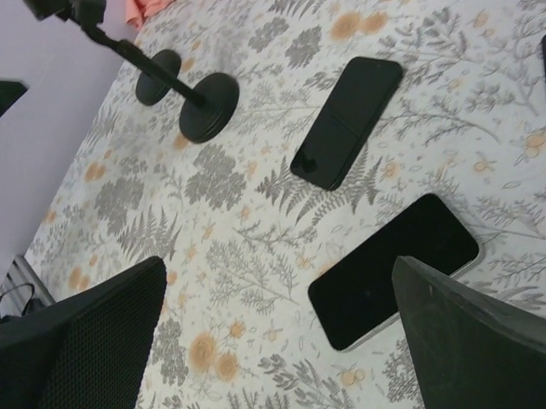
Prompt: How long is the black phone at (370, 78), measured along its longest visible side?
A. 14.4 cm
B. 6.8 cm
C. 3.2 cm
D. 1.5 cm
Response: A

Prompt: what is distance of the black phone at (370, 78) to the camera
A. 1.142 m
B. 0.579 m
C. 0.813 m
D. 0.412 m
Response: D

